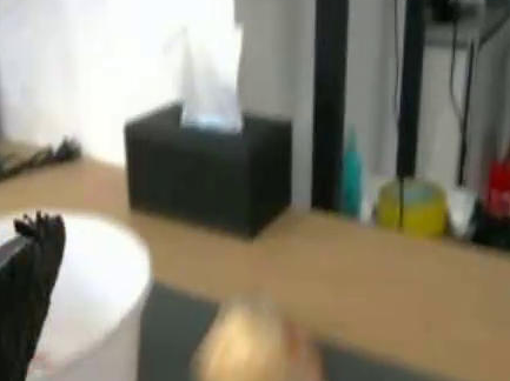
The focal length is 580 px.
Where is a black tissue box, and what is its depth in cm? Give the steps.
Position in the image: (227, 181)
Edges: (127, 157), (291, 182)
Apparent span = √((291 − 127)² + (182 − 157)²) = 166 px
Physical span ≈ 23.1 cm
Depth = focal length × physical span ÷ apparent span = 580 × 23.1 ÷ 166 = 80.7 cm
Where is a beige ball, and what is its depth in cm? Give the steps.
Position in the image: (243, 352)
Edges: (196, 361), (289, 361)
Apparent span = 289 − 196 = 93 px
Physical span ≈ 8.3 cm
Depth = focal length × physical span ÷ apparent span = 580 × 8.3 ÷ 93 = 51.8 cm
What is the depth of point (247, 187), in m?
0.725
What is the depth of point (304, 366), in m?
0.489
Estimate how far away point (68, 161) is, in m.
1.010
